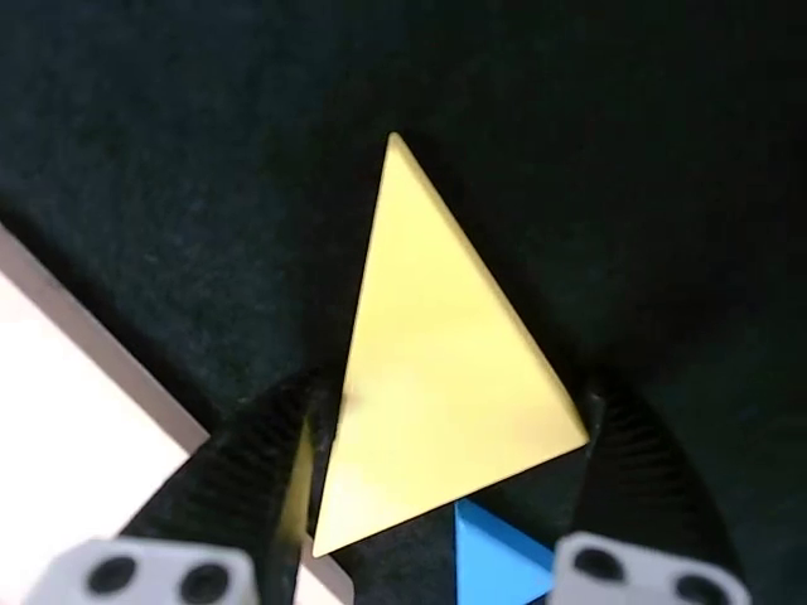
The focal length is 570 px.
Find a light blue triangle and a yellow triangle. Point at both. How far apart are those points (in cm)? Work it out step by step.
Light blue triangle: at (502, 566), depth ≈ 13.8 cm
Yellow triangle: at (455, 402), depth ≈ 11.9 cm
Gap across the image ≈ 4.5 cm
Depth gap = 13.8 - 11.9 = 1.9 cm
Total distance = √(gap across the image² + depth gap²) = √(4.5² + 1.9²) = 4.9 cm
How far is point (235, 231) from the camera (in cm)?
10.7
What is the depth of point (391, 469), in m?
0.129
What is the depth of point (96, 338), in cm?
12.0
